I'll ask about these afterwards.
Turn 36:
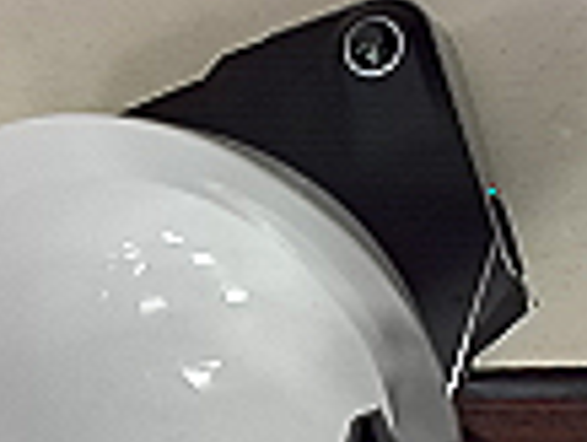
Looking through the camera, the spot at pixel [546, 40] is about 62.4cm away.
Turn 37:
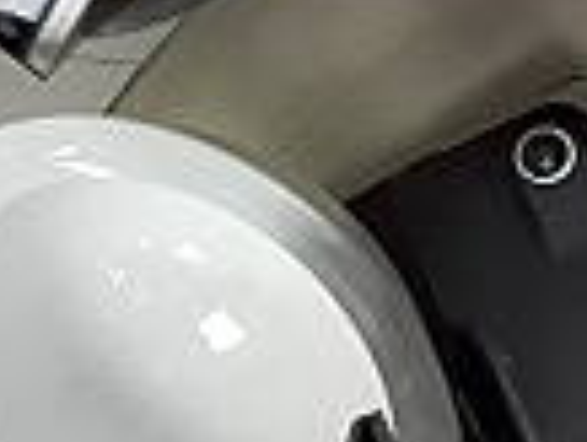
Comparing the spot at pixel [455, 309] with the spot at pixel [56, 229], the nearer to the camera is the spot at pixel [56, 229].
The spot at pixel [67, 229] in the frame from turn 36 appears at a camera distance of 17.7cm.
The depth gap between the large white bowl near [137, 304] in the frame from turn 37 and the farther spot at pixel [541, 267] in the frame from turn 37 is 26.2cm.
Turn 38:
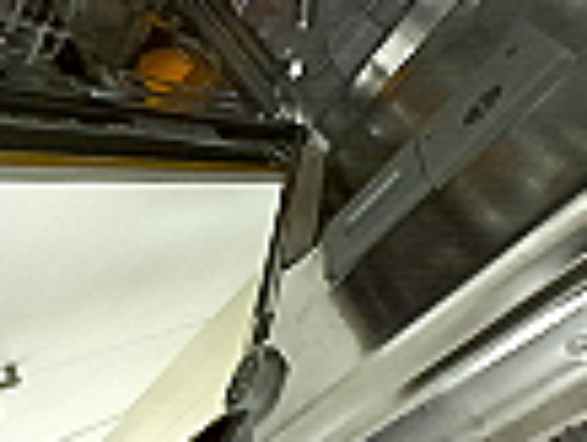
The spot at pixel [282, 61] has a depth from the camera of 78.9cm.
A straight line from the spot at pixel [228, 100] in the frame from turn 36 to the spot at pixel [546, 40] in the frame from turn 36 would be 44.1cm long.
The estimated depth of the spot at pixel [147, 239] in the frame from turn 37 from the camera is 19.3cm.
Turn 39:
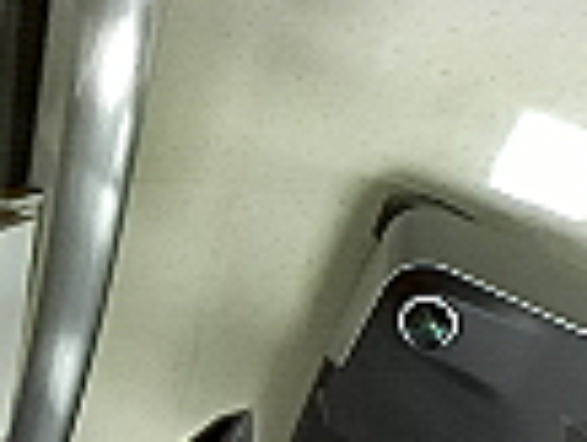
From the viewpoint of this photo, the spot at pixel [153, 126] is 81.1cm away.
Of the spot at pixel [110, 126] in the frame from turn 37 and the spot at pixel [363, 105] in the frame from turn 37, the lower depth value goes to the spot at pixel [110, 126] in the frame from turn 37.
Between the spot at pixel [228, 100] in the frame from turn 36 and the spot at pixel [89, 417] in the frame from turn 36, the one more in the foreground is the spot at pixel [89, 417] in the frame from turn 36.
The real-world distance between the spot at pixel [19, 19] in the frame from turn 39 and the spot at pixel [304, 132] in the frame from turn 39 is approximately 44.1cm.
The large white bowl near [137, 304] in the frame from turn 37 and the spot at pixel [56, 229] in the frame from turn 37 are 4.2cm apart.
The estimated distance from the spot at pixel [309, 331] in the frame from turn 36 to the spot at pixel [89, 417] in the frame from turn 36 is 8.6cm.
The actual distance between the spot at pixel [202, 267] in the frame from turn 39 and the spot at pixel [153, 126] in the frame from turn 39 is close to 24.6cm.
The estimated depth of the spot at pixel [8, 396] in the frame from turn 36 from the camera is 18.4cm.
